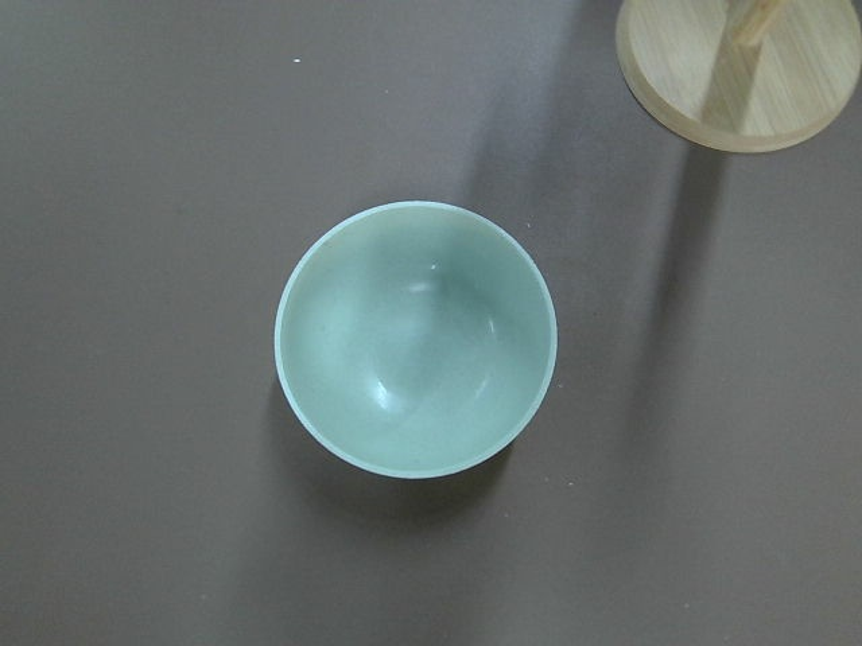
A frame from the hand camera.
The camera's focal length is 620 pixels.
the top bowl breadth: 134mm
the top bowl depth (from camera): 351mm
